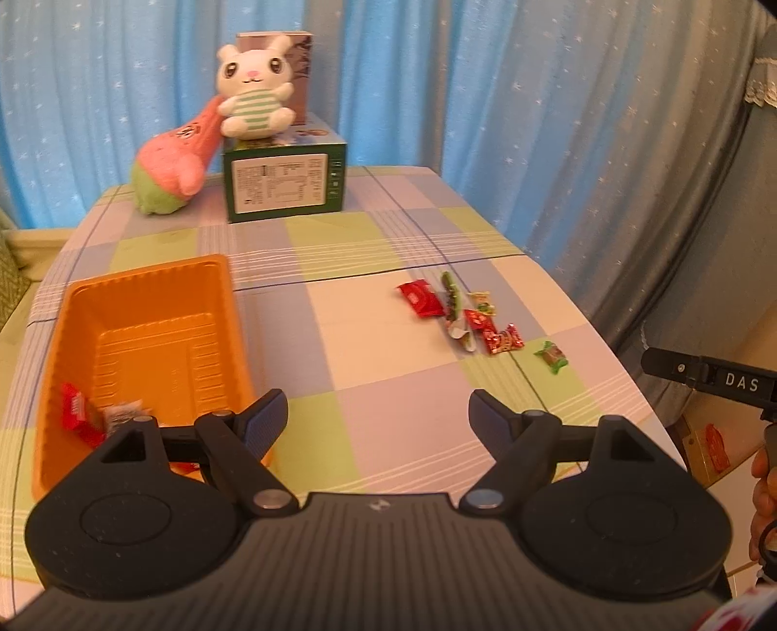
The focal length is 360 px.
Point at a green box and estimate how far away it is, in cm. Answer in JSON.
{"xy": [287, 174], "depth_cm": 54.5}
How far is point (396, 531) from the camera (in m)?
0.052
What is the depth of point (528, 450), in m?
0.076
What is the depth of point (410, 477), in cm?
30.0
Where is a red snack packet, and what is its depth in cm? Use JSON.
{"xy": [419, 292], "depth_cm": 45.9}
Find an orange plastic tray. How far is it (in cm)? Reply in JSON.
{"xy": [155, 334], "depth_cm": 37.0}
